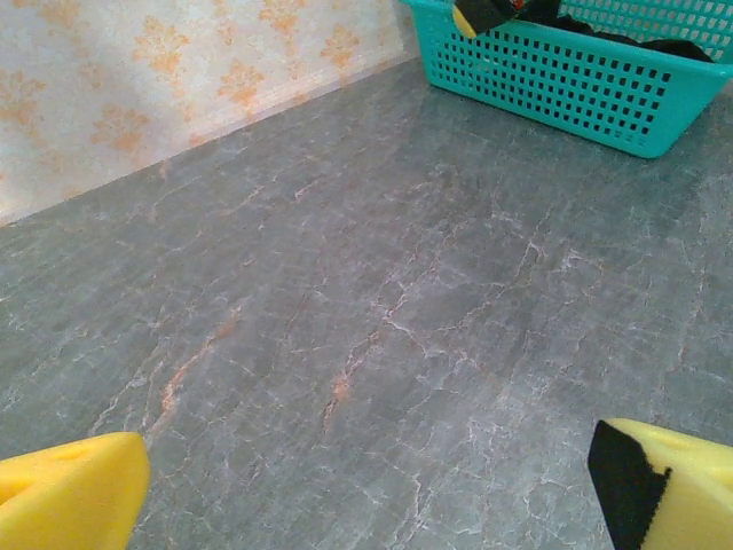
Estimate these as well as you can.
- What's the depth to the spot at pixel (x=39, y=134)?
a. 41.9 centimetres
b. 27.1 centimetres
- a.
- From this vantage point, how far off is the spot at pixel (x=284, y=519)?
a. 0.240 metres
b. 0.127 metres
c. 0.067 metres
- a.
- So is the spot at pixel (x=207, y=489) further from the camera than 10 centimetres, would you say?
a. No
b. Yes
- b.
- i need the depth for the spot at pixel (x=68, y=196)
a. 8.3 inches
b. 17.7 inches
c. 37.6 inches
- b.
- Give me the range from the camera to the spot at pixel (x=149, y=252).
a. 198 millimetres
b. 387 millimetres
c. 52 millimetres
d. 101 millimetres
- b.
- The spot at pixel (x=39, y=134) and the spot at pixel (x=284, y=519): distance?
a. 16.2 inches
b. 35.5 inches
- a.
